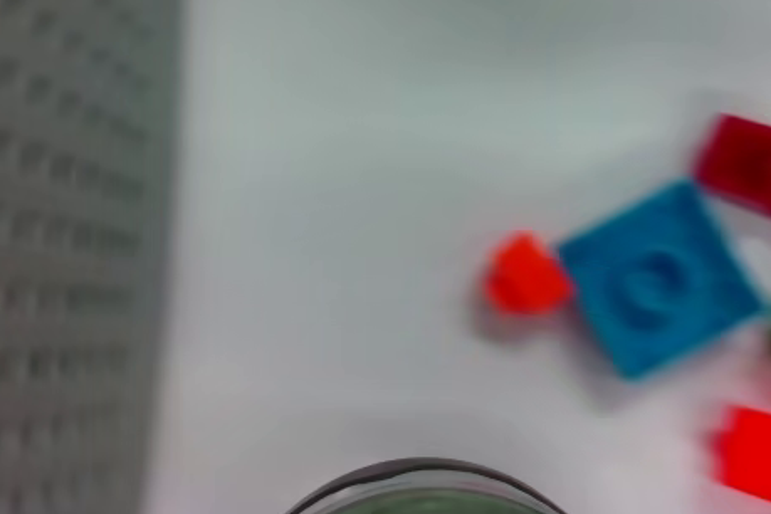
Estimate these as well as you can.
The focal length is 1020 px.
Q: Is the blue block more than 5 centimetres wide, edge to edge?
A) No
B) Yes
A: A
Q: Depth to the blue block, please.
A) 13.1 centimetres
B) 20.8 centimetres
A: B
